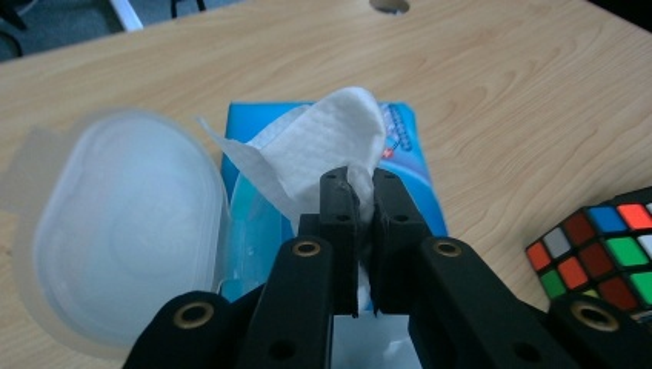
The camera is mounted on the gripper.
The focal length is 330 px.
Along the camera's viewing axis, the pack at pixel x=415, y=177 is 17 centimetres out.
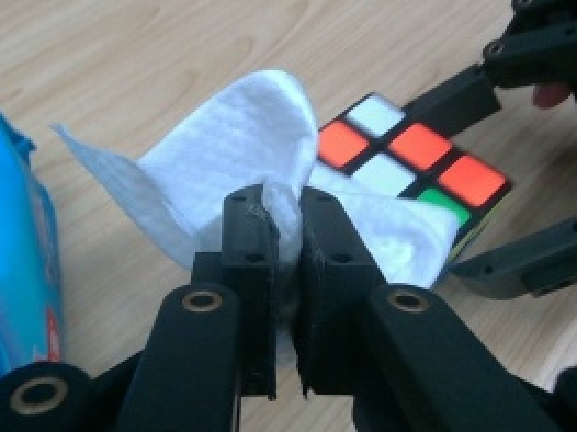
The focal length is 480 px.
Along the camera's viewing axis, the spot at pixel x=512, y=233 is 21 centimetres out.
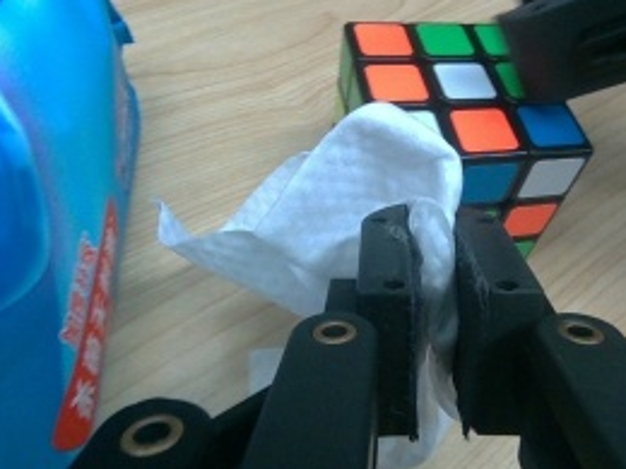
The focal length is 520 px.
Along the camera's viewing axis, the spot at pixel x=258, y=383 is 14 centimetres out.
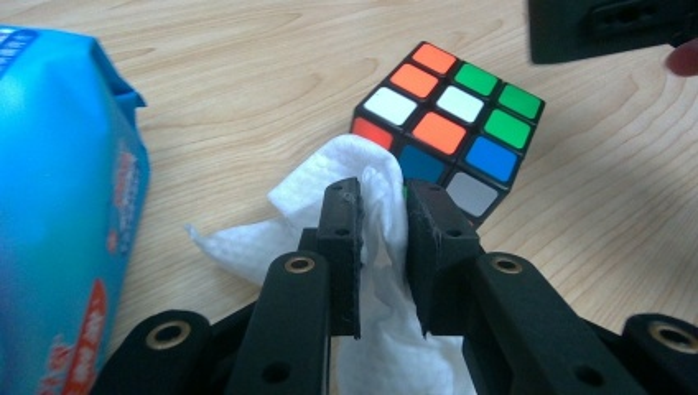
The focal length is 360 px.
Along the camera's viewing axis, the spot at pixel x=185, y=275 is 13 centimetres out.
